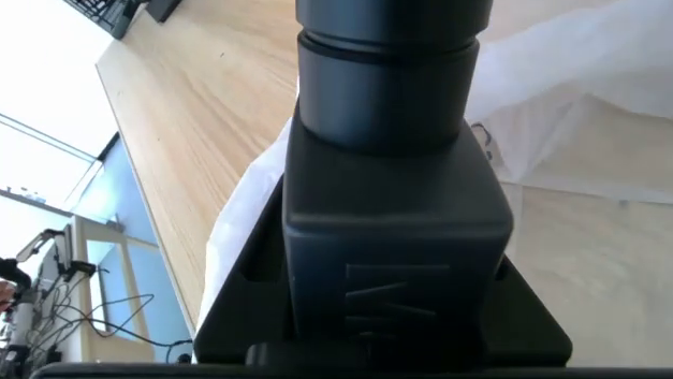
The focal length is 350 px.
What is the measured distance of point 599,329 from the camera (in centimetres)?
13.3

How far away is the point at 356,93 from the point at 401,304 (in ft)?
0.130

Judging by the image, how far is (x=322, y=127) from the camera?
7.1cm

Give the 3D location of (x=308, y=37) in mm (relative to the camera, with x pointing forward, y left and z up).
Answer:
(65, 5, 28)

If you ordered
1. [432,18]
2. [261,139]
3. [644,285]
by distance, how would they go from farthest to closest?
[261,139] > [644,285] > [432,18]

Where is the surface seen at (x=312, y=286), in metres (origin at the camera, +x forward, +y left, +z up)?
(0.063, 0.004, -0.017)

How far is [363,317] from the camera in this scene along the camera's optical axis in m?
0.069

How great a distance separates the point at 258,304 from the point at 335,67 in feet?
0.160

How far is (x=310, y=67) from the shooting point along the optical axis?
6.6 cm

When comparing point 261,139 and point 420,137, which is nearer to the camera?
point 420,137

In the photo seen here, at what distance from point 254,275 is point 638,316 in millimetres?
139

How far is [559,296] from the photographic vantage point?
0.475 ft

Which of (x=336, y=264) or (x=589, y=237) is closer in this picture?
(x=336, y=264)

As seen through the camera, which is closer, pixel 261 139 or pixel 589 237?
pixel 589 237

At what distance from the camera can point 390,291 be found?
0.211 feet

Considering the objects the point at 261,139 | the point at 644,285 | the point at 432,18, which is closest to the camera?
the point at 432,18

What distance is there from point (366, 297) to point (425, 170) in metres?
0.026

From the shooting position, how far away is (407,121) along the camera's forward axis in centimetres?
6.5

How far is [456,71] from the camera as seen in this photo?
6.3cm

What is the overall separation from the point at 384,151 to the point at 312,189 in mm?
17

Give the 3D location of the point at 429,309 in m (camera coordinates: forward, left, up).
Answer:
(0.067, -0.018, -0.023)

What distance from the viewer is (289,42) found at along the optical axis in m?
0.351

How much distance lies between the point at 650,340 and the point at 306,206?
14.1cm
